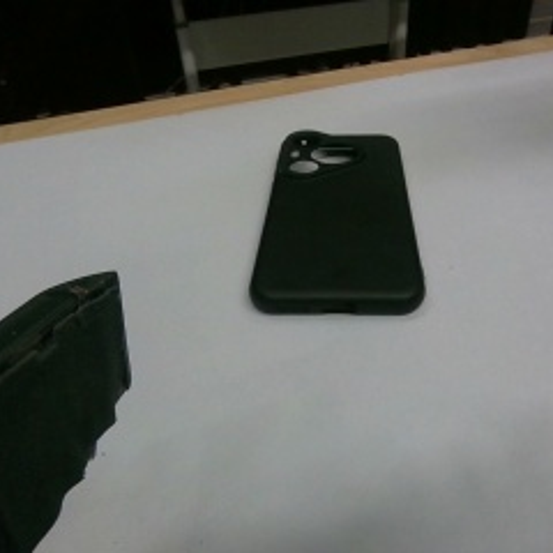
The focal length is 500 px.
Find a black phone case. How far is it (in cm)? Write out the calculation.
Location: (337, 261)
Edge pixels: (266, 222), (411, 222)
Size in the image = 411 - 266 = 145 px
Real size ≈ 7.4 cm
Depth = focal length × real size / size in the image = 500 × 7.4 / 145 = 25.5 cm
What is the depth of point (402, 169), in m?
0.30
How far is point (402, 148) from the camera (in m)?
0.34
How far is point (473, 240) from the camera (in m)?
0.26
